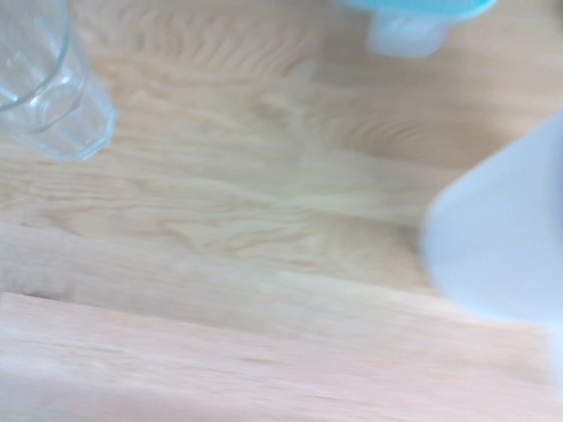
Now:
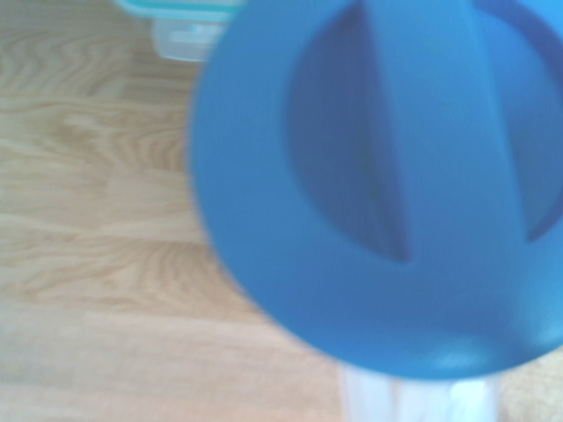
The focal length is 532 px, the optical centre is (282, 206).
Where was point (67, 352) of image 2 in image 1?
[263, 305]
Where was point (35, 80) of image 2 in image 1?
[234, 58]
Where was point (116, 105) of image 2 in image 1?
[306, 88]
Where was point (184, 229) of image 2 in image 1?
[365, 205]
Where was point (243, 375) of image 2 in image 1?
[415, 339]
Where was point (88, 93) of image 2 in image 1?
[281, 74]
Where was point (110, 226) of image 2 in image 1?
[300, 197]
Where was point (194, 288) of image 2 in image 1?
[374, 259]
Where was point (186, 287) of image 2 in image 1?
[366, 257]
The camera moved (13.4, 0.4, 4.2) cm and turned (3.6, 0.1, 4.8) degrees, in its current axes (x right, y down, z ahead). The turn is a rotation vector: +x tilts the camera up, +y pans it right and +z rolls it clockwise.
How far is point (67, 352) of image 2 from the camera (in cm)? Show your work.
In image 1: (263, 305)
Lens distortion: small
With the camera's turn undone = (263, 305) rotated by (-3.6, -0.1, -4.8) degrees = (272, 341)
Shift in x = 272 − 67 = 205 px
Pixels from centre = 272 − 282 = -10 px
Depth = (focal length × move right − pixels from centre × move ahead) ÷ shift = (532 × 13.4 − (-10) × 4.2) ÷ 205 = (7128.8 − (-42)) ÷ 205 = 7170.8 ÷ 205 = 35.0 cm
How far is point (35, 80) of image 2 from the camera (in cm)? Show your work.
In image 1: (234, 58)
Lens distortion: small
With the camera's turn undone = (234, 58) rotated by (-3.6, -0.1, -4.8) degrees = (223, 98)
Shift in x = 223 − 35 = 188 px
Pixels from centre = 223 − 282 = -59 px
Depth = (focal length × move right − pixels from centre × move ahead) ÷ shift = (532 × 13.4 − (-59) × 4.2) ÷ 188 = (7128.8 − (-247.8)) ÷ 188 = 7376.6 ÷ 188 = 39.2 cm
